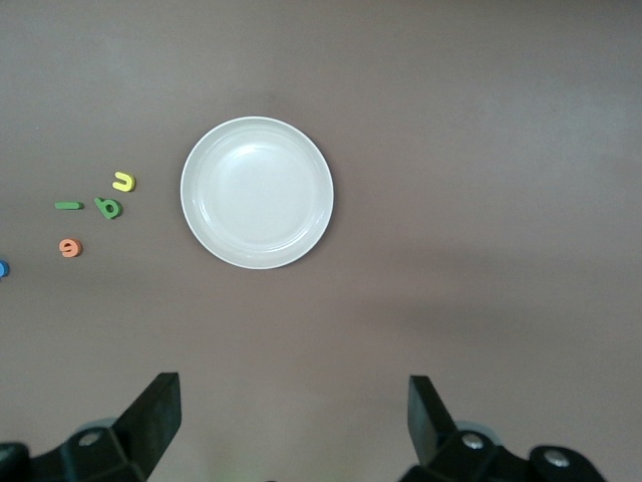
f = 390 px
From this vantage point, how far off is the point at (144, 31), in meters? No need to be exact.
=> 0.48
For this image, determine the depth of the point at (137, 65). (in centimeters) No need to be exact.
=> 49
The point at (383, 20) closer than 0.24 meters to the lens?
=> nope
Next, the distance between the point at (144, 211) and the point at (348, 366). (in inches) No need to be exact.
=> 15
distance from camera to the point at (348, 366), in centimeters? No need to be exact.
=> 59
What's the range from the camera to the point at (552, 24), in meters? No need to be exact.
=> 0.49
